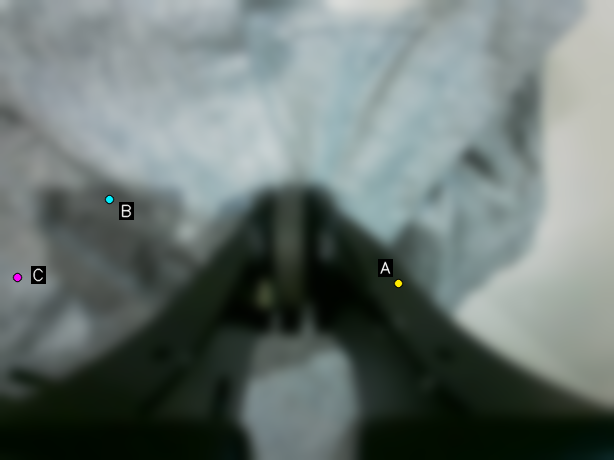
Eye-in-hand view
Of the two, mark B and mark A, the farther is mark B.
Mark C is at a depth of 0.138 m.
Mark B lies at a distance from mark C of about 0.046 m.
